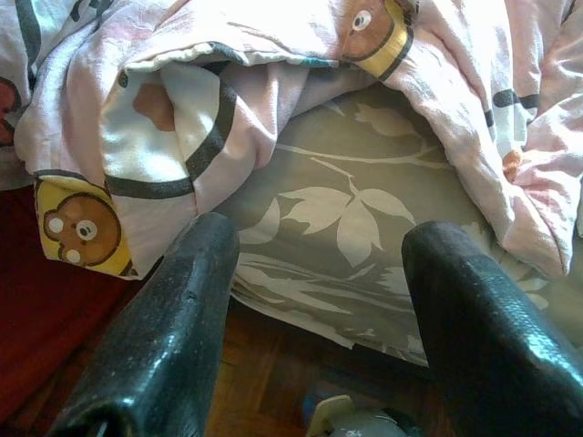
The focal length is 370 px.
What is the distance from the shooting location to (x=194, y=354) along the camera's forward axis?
2.38 inches

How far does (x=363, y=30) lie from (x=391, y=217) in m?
0.119

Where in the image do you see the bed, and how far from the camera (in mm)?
[364,237], 255 mm

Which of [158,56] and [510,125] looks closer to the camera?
[158,56]

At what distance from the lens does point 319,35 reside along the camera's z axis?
0.731 feet

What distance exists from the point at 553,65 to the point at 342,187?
6.91 inches

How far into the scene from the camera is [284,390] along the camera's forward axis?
57.8 cm

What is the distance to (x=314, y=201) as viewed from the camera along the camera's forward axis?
0.833ft

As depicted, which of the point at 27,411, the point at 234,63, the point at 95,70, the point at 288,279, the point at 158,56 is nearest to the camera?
the point at 158,56

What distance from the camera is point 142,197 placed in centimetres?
20.1

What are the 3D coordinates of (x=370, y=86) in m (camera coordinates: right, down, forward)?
(0.059, -0.094, 0.264)

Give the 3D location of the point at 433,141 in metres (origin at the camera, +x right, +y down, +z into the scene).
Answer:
(0.098, -0.052, 0.249)

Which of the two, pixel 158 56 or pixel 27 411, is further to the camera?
pixel 27 411

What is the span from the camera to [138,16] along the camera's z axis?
24.7cm

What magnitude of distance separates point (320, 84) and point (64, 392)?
1.929 ft

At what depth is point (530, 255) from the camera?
22.8 centimetres

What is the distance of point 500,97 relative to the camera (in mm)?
245

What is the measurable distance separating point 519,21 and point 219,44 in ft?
0.719
